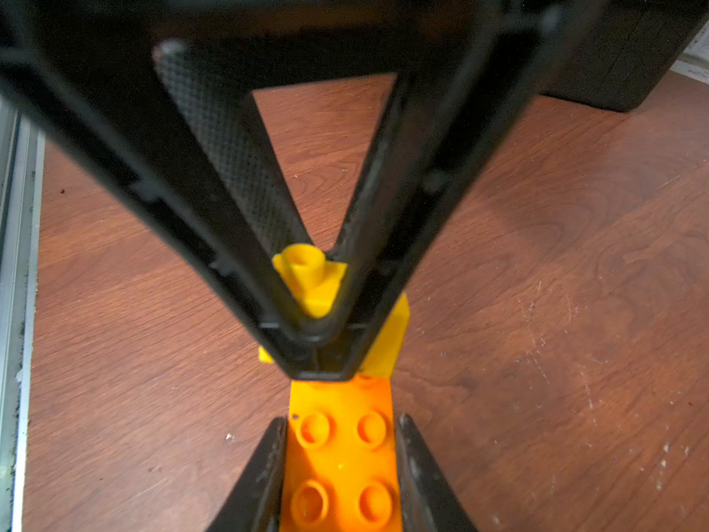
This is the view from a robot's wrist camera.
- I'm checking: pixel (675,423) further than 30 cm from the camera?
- no
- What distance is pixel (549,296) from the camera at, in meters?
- 0.193 m
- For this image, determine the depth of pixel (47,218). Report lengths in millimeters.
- 215 mm
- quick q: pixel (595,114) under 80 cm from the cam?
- yes
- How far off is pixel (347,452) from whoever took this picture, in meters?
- 0.084 m
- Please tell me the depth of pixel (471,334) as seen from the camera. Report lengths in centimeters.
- 17.6 cm
